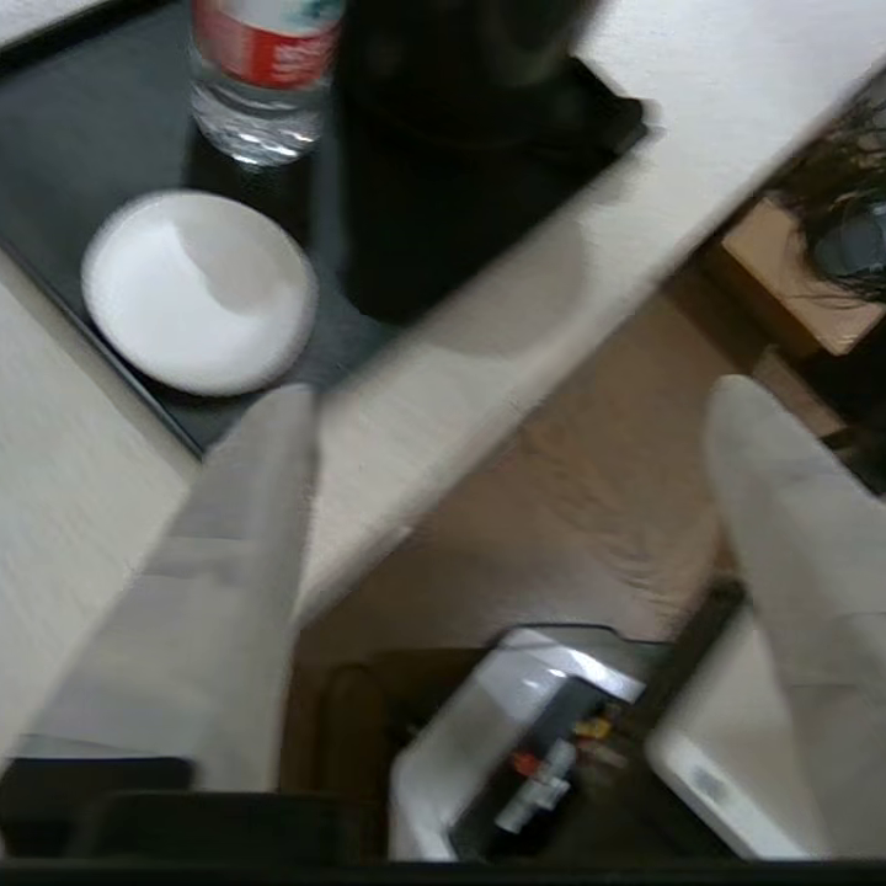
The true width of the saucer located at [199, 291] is one hundred fifteen millimetres.
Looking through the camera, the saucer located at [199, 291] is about four hundred eight millimetres away.
